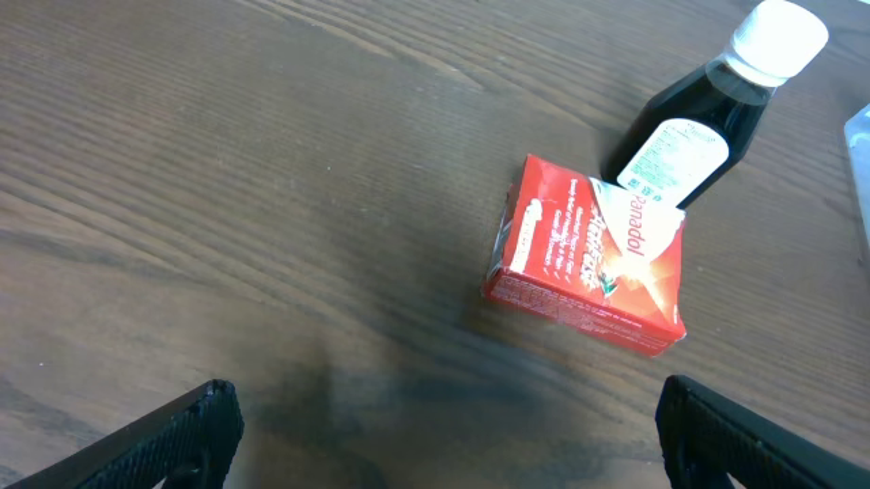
Determine the axial distance between the fingertips and the white cap near (780,35). 12.3 cm
how far left-right is the white cap near (780,35) relative to the hand right 13.7 cm
How much reach is still needed along the approach axis to get level with the red Panadol box near (585,266)? 10.0 cm
Could you work out how far sideways the hand must move to line up with the red Panadol box near (585,266)? right 6.5 cm
by how far is the white cap near (780,35) above or below the gripper axis in the wrist cam image up 7.1 cm
